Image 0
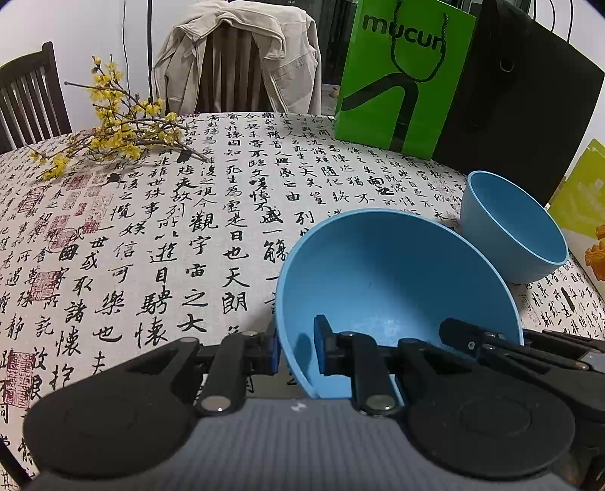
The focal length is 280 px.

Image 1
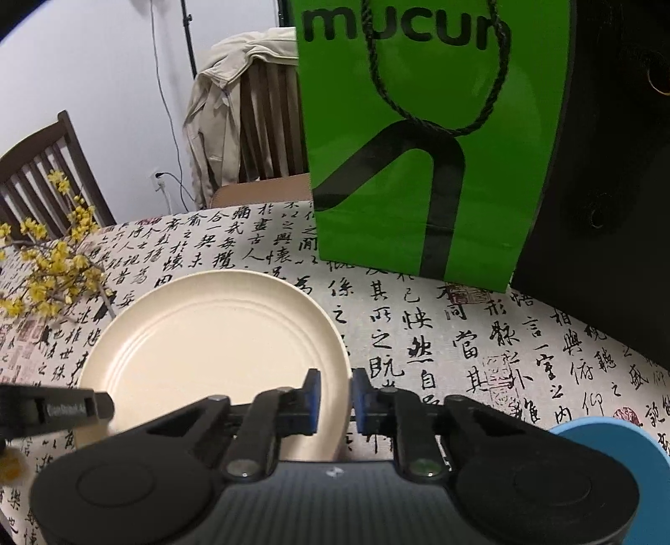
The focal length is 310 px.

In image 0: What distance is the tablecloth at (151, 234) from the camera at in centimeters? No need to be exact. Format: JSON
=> {"result_cm": 25}
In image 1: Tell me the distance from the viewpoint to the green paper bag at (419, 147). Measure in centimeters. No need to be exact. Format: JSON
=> {"result_cm": 18}
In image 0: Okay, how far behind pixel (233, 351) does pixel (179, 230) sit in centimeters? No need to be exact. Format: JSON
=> {"result_cm": 17}
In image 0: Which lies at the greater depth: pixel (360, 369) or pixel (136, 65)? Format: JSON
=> {"result": "pixel (136, 65)"}
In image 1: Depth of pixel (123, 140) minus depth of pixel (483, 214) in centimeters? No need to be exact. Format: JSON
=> {"result_cm": 74}
